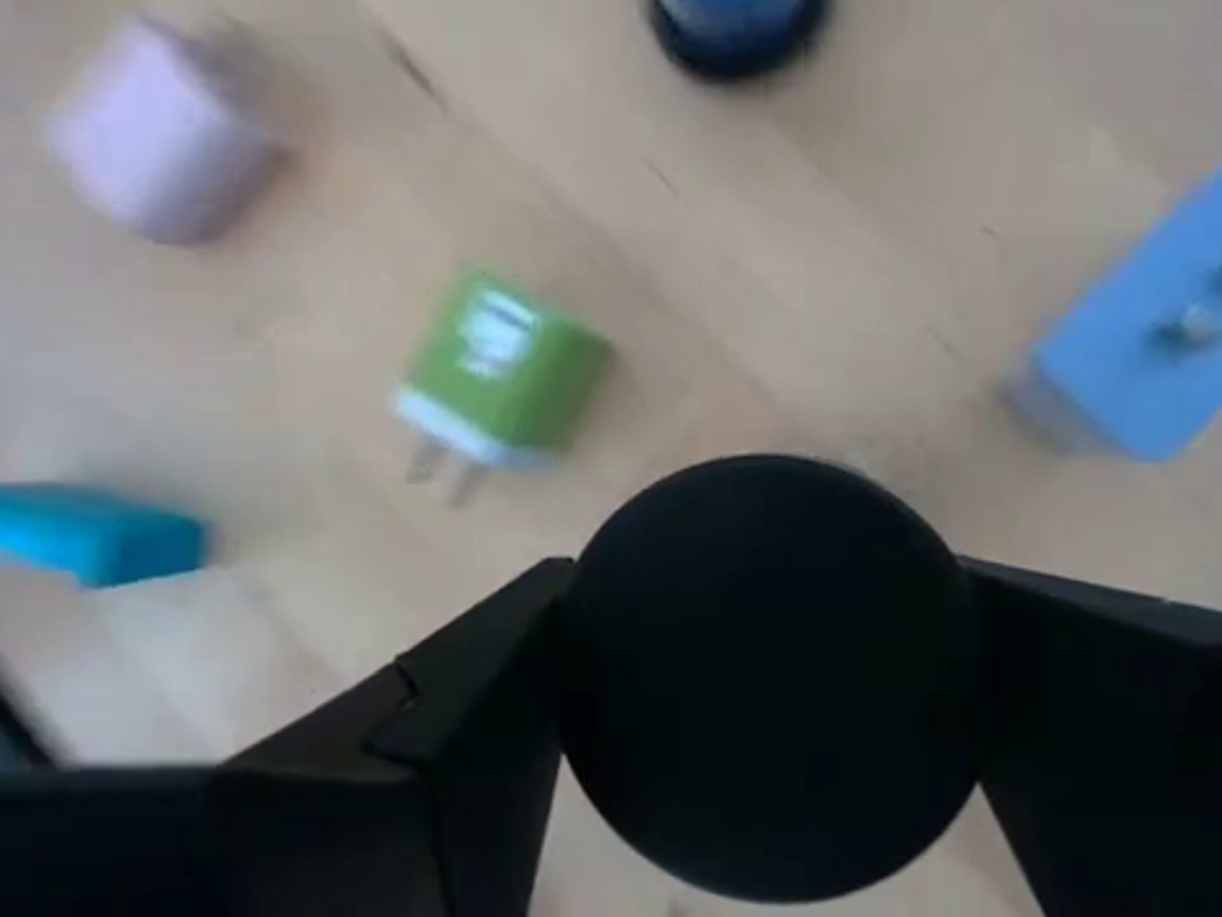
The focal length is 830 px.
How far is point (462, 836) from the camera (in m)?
0.066
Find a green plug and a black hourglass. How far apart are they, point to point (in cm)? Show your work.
Green plug: pixel (495, 375), depth ≈ 18.6 cm
Black hourglass: pixel (765, 668), depth ≈ 8.0 cm
Difference across the image ≈ 6.3 cm
Depth difference = 18.6 − 8.0 = 10.6 cm
Straight-line distance = √(difference across the image² + depth difference²) = √(6.3² + 10.6²) = 12.3 cm
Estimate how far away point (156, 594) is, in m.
0.249
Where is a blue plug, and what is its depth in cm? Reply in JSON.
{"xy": [1192, 312], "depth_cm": 13.1}
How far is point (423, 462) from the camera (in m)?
0.226
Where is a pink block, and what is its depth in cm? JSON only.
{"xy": [169, 133], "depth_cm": 21.3}
